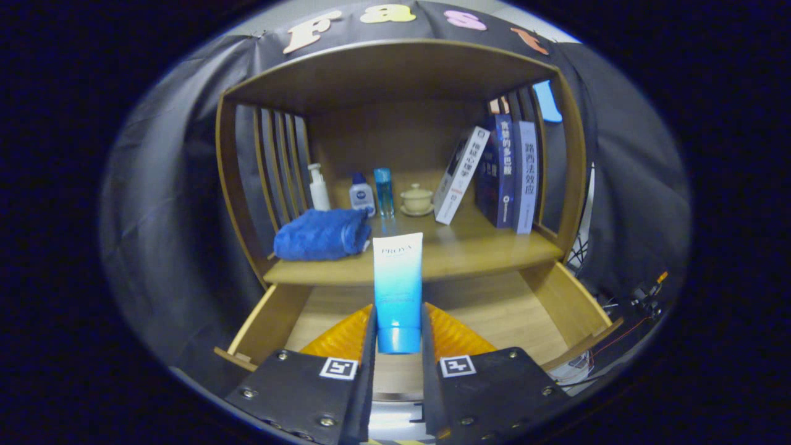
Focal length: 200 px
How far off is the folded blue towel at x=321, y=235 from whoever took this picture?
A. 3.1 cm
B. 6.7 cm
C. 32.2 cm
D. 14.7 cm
C. 32.2 cm

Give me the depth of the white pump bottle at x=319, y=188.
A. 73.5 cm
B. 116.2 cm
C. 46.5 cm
C. 46.5 cm

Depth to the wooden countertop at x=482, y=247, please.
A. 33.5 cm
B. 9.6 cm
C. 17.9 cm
A. 33.5 cm

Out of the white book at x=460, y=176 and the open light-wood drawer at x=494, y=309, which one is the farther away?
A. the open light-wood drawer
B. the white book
B. the white book

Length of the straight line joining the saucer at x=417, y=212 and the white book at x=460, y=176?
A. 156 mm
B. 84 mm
A. 156 mm

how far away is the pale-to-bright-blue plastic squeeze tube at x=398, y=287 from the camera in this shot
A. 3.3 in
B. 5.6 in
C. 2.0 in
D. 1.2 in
B. 5.6 in

